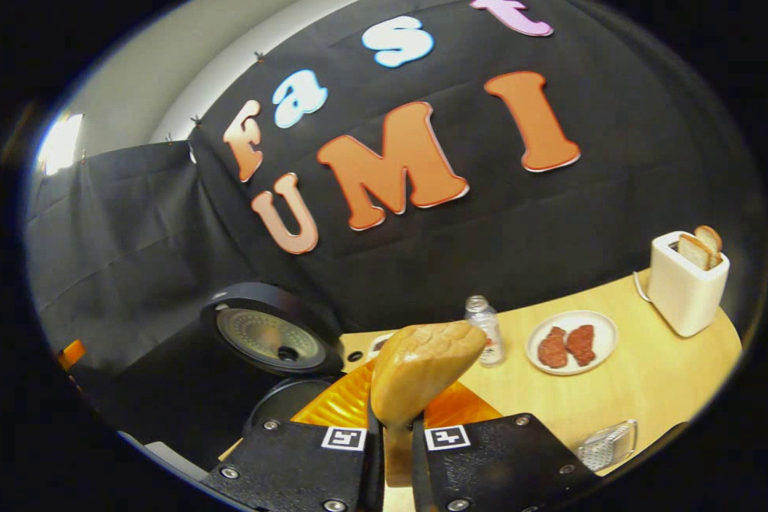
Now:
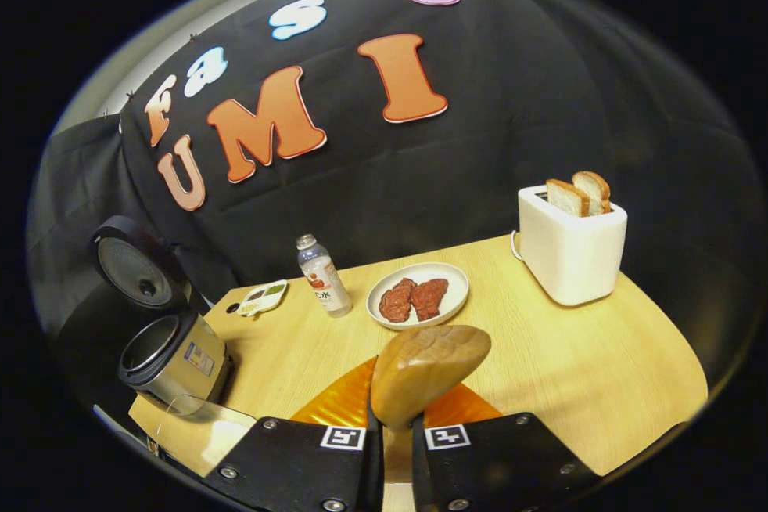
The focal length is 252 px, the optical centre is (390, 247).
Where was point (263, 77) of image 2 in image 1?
[382, 112]
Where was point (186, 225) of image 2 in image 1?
[288, 267]
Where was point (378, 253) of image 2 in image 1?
[514, 300]
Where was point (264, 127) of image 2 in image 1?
[394, 171]
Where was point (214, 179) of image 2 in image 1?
[330, 224]
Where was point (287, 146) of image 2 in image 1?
[423, 194]
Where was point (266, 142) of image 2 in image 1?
[397, 188]
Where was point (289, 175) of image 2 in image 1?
[423, 224]
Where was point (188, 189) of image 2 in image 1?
[295, 232]
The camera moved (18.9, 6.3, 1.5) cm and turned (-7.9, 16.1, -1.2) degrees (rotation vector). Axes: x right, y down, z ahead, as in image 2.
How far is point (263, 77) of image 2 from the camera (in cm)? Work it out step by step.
Same point in image 1: (382, 112)
Lens distortion: too large to triangulate
Estimated depth ≈ 47.6 cm
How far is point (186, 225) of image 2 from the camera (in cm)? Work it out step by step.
Same point in image 1: (288, 267)
Lens distortion: too large to triangulate
Estimated depth ≈ 73.9 cm
